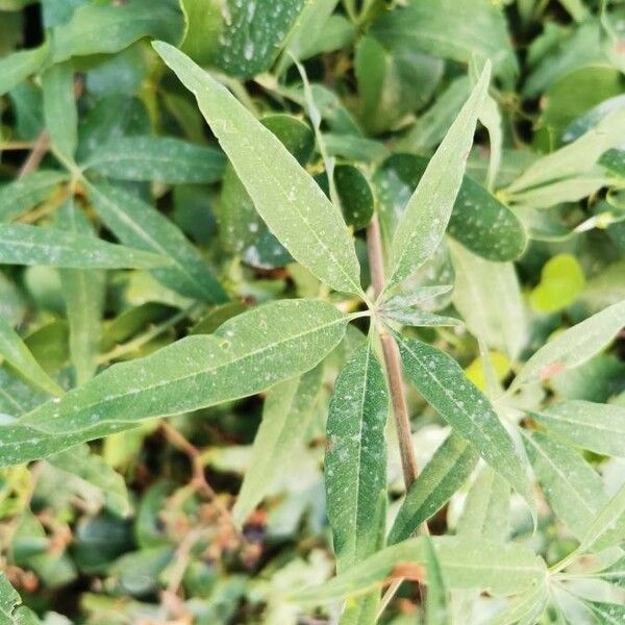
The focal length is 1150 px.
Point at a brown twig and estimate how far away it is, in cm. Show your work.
Location: (392, 386)
Edges: (376, 215), (423, 599)
Size in the image = sqrt((423 - 376)**2 + (599 - 215)**2) = 387 px
True size ~ 10.2 cm
Distance = focal length * true size / size in the image = 1150 * 10.2 / 387 = 30.3 cm
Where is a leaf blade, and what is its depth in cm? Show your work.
Location: (266, 175)
Edges: (161, 42), (359, 294)
Size in the image = sqrt((359 - 161)**2 + (294 - 42)**2) = 320 px
True size ~ 7.4 cm
Distance = focal length * true size / size in the image = 1150 * 7.4 / 320 = 26.6 cm
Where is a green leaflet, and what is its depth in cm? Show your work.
Location: (201, 369)
Edges: (26, 425), (348, 319)
Size in the image = sqrt((348 - 26)**2 + (425 - 319)**2) = 339 px
True size ~ 7.6 cm
Distance = focal length * true size / size in the image = 1150 * 7.6 / 339 = 25.8 cm
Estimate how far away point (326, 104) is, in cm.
35.2
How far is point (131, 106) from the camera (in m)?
0.375
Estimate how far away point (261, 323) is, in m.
0.266
